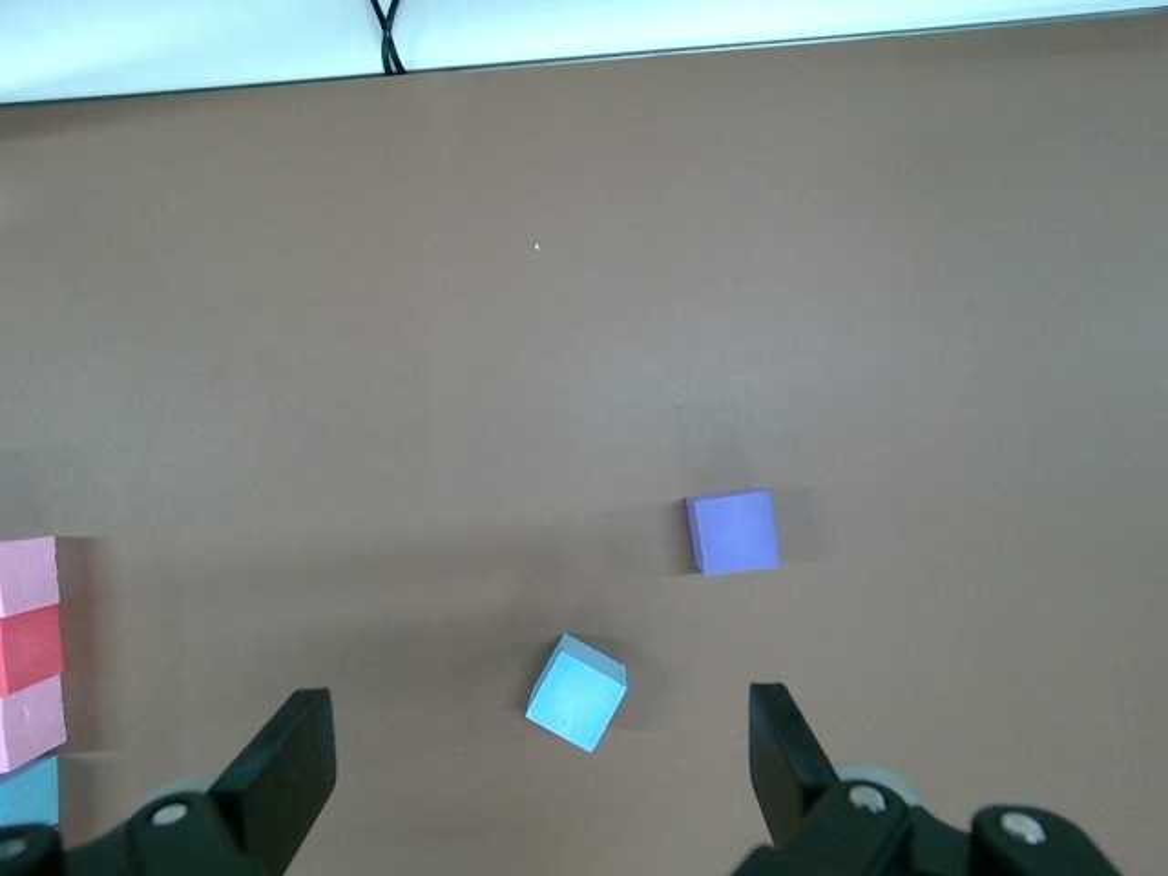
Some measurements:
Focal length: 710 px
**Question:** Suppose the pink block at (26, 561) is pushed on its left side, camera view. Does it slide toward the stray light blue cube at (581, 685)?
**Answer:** Yes.

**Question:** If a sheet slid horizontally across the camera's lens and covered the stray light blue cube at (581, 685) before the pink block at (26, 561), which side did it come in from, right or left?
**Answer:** Right.

